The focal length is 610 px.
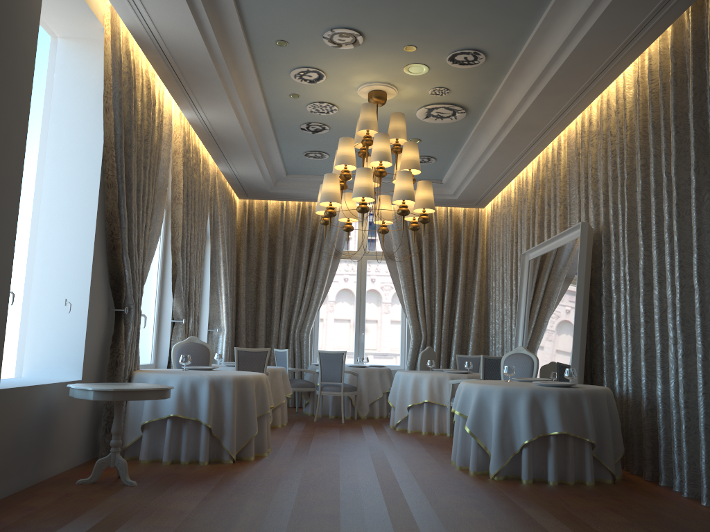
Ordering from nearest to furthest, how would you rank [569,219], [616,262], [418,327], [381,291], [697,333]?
[697,333], [616,262], [569,219], [418,327], [381,291]

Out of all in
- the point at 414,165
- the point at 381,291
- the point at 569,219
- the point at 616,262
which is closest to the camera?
the point at 616,262

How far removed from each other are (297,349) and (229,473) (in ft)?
21.1

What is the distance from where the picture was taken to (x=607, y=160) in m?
7.02

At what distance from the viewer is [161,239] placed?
8527 millimetres

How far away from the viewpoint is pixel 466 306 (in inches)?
487

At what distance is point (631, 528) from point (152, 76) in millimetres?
6436

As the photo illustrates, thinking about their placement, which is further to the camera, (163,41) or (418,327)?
(418,327)

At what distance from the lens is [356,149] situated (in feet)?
32.5

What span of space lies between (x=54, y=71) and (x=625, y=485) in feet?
21.6

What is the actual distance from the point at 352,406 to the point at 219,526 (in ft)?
21.7

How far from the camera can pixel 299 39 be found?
21.1ft

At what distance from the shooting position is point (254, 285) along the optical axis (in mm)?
12323

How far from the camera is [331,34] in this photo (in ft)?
20.6

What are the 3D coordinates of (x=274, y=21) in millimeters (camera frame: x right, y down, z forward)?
(-801, -2425, 6100)

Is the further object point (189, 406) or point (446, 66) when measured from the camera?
point (446, 66)

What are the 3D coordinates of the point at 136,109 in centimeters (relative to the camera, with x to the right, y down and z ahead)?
(-225, -161, 632)

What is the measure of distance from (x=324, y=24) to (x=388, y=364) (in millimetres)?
13828

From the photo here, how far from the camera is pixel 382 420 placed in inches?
394

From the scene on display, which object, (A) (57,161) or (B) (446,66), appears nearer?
(A) (57,161)

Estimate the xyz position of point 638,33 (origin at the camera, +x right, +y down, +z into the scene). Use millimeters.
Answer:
(2591, -2123, 5611)

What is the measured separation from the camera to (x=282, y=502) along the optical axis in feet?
14.6

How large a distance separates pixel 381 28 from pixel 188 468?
182 inches
